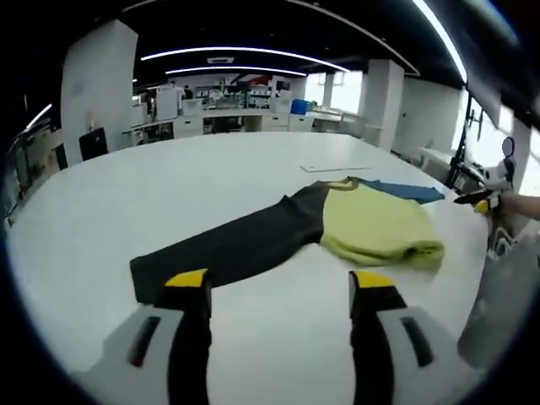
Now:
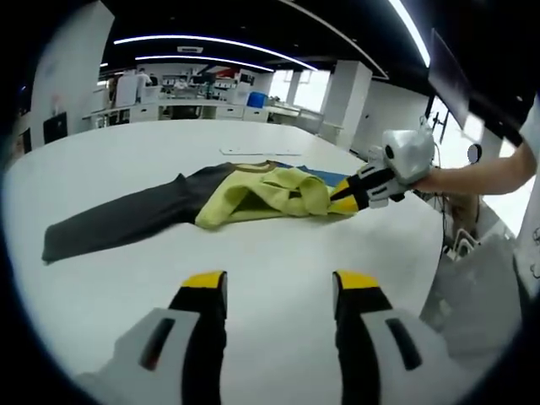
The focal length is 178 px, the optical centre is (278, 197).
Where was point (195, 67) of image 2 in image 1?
[227, 76]
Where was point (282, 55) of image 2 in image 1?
[313, 59]
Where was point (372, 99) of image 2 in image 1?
[407, 97]
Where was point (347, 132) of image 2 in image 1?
[387, 132]
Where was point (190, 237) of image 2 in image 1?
[323, 257]
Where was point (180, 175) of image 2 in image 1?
[284, 196]
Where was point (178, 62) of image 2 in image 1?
[209, 73]
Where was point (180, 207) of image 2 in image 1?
[303, 230]
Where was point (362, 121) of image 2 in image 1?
[400, 121]
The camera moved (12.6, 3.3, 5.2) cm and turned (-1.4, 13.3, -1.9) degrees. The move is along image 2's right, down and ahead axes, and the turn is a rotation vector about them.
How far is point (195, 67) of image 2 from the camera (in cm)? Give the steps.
In image 1: (227, 76)
Lens distortion: too large to triangulate
Estimated depth ≈ 472.8 cm
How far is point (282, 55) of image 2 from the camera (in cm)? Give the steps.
In image 1: (313, 59)
Lens distortion: too large to triangulate
Estimated depth ≈ 434.9 cm
